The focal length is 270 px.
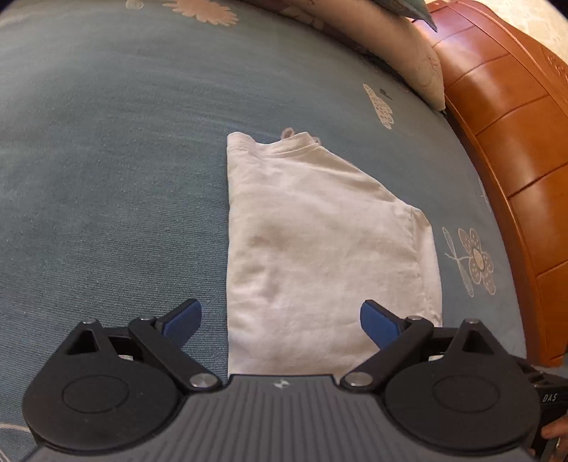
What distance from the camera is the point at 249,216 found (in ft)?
0.619

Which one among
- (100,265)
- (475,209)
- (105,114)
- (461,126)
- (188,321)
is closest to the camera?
(188,321)

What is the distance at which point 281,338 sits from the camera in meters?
0.161

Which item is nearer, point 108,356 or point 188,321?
point 108,356

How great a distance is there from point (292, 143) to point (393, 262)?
15.2cm

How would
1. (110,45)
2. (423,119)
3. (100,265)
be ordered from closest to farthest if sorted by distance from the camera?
(100,265) < (110,45) < (423,119)

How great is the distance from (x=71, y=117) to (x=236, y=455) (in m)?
0.262

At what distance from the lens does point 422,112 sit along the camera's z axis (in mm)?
632

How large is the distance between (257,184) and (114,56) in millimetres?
240

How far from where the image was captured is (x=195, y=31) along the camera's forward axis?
0.291 meters

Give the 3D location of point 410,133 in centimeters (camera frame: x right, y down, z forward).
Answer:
(27.0, -22.2, 47.4)

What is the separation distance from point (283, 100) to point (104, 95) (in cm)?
21.2

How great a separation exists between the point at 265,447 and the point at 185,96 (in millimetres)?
283

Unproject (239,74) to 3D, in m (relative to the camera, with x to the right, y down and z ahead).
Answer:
(-0.053, -0.208, 0.284)

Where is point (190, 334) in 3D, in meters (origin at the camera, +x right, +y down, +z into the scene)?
(-0.044, 0.046, 0.116)

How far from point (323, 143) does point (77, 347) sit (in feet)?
0.991

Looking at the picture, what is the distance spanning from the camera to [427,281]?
254 mm

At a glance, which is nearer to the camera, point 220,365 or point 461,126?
point 220,365

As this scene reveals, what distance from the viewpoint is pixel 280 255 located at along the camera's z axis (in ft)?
0.620

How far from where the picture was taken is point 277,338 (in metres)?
0.160

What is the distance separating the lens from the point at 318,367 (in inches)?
6.56

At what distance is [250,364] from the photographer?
15.0cm

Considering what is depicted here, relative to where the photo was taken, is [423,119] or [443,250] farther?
[423,119]
